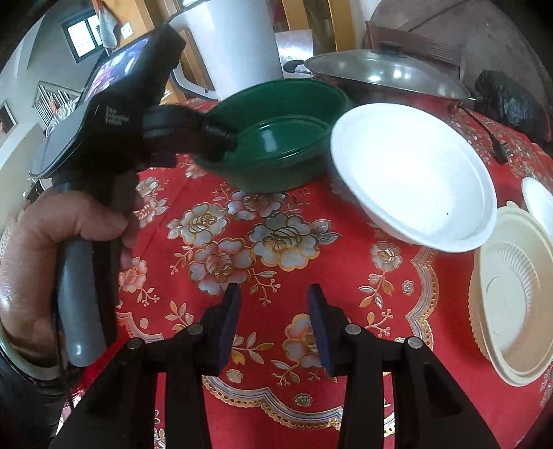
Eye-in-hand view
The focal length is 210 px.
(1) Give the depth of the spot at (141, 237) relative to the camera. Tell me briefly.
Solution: Depth: 22.4 centimetres.
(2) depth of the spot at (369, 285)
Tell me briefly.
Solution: The spot at (369, 285) sits about 14.4 centimetres away.
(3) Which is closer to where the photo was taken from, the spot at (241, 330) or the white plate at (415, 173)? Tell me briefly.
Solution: The spot at (241, 330) is in front.
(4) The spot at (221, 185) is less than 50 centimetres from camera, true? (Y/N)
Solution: Y.
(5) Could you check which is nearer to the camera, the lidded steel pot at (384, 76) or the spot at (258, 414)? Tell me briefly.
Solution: The closer one is the spot at (258, 414).
